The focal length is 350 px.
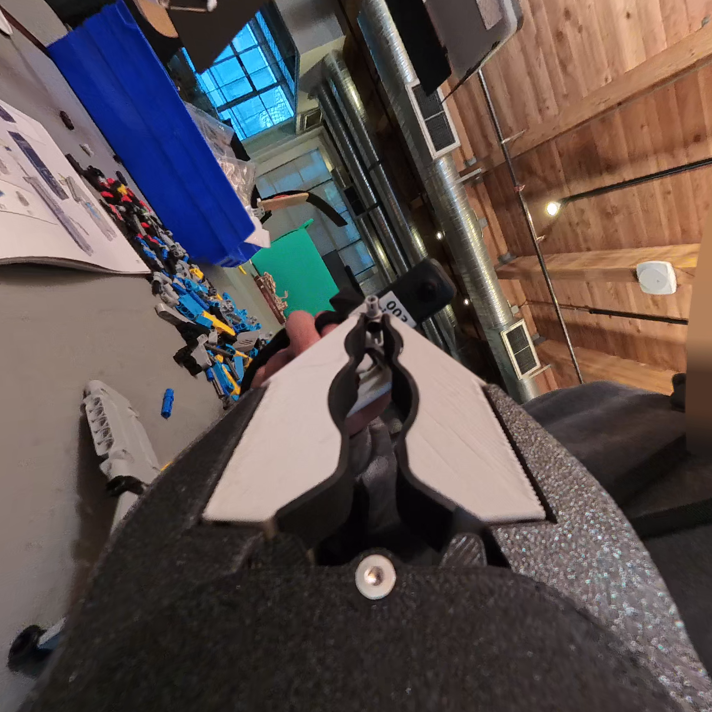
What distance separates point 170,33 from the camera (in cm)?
38.7

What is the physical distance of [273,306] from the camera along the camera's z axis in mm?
1217

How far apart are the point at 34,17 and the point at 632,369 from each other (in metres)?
4.419

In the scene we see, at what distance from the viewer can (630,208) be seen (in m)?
2.679

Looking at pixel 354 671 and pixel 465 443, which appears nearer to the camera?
pixel 354 671

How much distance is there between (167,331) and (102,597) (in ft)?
0.918

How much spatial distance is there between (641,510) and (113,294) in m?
0.399

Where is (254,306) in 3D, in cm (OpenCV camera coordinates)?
(-23.7, -11.8, 85.4)

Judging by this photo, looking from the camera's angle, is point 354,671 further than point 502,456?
No

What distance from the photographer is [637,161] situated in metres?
2.458

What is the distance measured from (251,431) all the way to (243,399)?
1.2 centimetres

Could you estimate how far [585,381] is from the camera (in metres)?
3.676

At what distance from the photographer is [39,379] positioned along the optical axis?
156 millimetres

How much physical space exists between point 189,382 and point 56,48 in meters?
0.443

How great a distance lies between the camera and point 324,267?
150.1cm

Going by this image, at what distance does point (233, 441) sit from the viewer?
80 mm

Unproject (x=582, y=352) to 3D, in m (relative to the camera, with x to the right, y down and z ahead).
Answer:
(2.782, -0.038, 4.090)

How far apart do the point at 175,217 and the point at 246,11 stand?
274mm

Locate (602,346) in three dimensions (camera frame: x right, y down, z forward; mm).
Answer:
(2828, -105, 3798)

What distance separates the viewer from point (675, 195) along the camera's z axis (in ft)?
7.653

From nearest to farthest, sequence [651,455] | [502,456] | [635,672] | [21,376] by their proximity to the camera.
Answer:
[635,672] < [502,456] < [21,376] < [651,455]

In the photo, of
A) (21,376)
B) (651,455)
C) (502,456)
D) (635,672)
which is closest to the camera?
(635,672)
